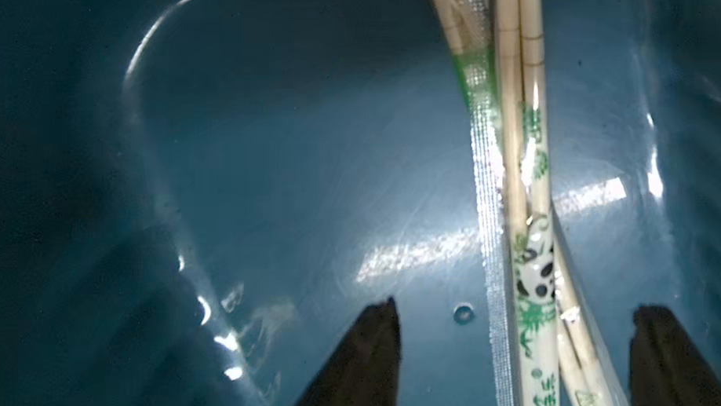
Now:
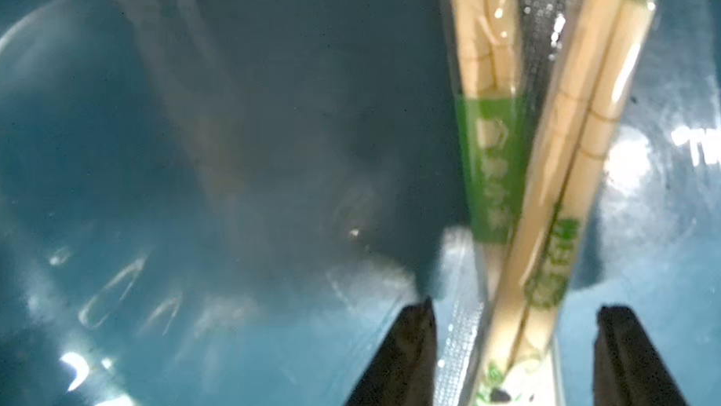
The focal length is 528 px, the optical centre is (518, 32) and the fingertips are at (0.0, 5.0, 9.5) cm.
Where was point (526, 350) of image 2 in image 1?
[535, 211]
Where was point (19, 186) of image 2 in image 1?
[156, 121]
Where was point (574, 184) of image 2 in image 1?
[526, 85]
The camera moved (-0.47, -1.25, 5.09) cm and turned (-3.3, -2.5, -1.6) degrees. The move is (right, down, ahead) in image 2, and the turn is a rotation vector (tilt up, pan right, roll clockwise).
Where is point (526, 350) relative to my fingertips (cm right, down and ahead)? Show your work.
Same point in image 1: (535, 211)
Lens distortion: small
Corrected for the turn = (535, 211) rotated by (3.3, 2.5, 1.6) degrees = (553, 179)
Parallax in y = 179 - 350 = -171 px
Pixels from centre = 179 - 32 = 147 px
Depth = (focal length × move down - pixels from centre × move ahead) / parallax = (528 × (-1.25) - 147 × 5.09) / (-171) = (-660 - 748.23) / (-171) = -1408.23 / (-171) = 8.2 cm
Right of the camera ≈ 0.1 cm
Down from the camera ≈ 4.7 cm
From the fingertips = (right, down, depth) - fingertips = (0.1, 4.7, 8.2) - (0.0, 5.0, 9.5) = (0.1, -0.3, -1.3) cm
Between the fingers? yes
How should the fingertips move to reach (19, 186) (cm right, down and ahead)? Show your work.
Same point in image 1: (156, 121)
Lens distortion: small
Corrected for the turn = (156, 121) rotated by (3.3, 2.5, 1.6) degrees = (190, 79)
Parallax in x = 190 - 19 = 171 px
Pixels from centre = 190 - 518 = -328 px
Depth = (focal length × move right - pixels from centre × move ahead) / parallax = (528 × (-0.47) - (-328) × 5.09) / 171 = (-248.16 - (-1669.52)) / 171 = 1421.36 / 171 = 8.3 cm
Right of the camera = (x - centre x) × depth / focal length = (19 - 518) × 8.3 / 528 = -7.8 cm
Down from the camera = (y - centre y) × depth / focal length = (186 - 32) × 8.3 / 528 = 2.4 cm
From the fingertips = (right, down, depth) - fingertips = (-7.8, 2.4, 8.3) - (0.0, 5.0, 9.5) = (-7.8, -2.6, -1.2) cm
Between the fingers? no
